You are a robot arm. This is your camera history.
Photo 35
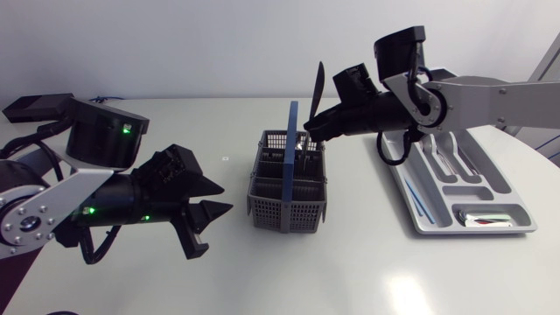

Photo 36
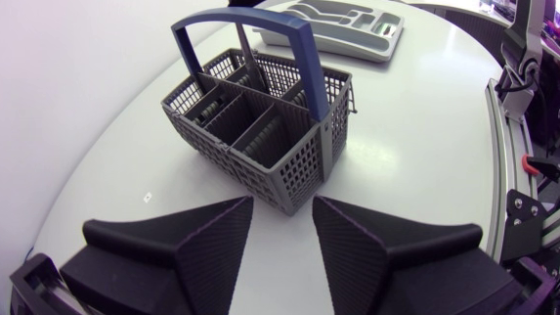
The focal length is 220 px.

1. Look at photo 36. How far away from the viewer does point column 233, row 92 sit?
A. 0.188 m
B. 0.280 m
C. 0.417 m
B.
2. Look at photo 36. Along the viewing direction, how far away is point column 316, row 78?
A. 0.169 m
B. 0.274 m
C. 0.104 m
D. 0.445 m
A.
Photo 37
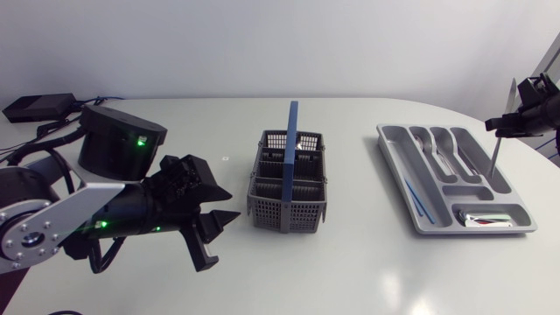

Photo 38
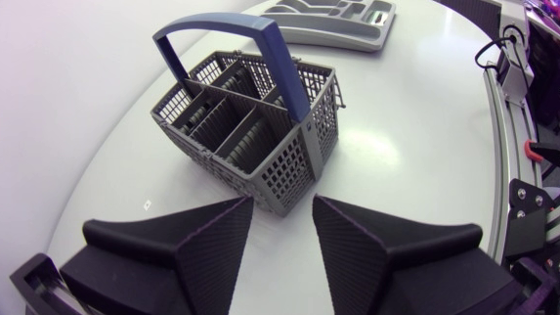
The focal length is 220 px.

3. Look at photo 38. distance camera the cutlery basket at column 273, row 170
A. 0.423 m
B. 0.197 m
B.
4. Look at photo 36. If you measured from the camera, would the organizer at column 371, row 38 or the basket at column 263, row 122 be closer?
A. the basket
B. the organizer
A.
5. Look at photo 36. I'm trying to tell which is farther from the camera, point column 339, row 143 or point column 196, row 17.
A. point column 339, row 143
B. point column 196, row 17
A.
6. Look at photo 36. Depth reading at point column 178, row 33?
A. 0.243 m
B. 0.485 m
A.
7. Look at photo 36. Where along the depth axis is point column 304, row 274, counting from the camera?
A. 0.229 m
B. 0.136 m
A.
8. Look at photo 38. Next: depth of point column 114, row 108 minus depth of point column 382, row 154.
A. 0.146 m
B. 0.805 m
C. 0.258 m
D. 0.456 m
C.
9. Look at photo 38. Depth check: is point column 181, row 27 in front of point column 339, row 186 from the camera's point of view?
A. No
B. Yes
B.
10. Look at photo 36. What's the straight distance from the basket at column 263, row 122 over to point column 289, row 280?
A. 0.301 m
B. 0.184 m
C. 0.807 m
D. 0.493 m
B.
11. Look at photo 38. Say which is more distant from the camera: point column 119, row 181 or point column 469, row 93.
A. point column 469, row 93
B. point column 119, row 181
B.
